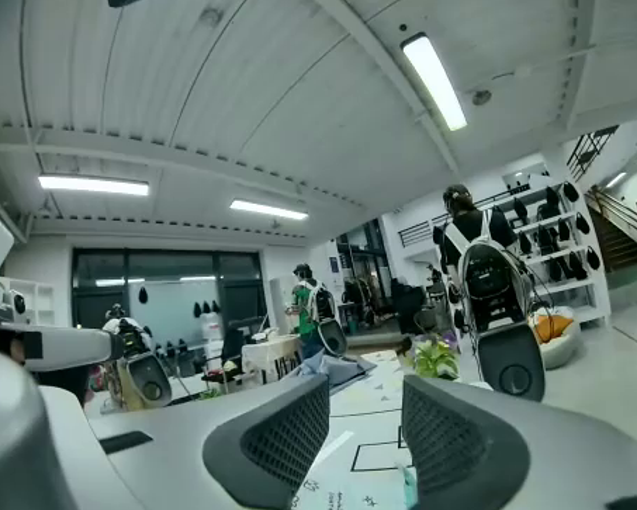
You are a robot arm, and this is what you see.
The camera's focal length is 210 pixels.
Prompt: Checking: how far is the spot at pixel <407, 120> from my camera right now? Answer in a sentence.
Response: The z-distance from the camera to the spot at pixel <407, 120> is 204 cm.

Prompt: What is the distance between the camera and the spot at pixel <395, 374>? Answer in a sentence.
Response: The estimated depth of the spot at pixel <395, 374> from the camera is 86 cm.

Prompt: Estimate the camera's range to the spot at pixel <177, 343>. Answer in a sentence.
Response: The distance from the camera to the spot at pixel <177, 343> is 326 cm.

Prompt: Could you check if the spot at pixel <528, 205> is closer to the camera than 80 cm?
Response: No

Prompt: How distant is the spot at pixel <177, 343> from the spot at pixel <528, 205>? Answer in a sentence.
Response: The spot at pixel <528, 205> and the spot at pixel <177, 343> are 571 cm apart.

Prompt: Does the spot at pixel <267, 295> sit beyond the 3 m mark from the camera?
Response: Yes

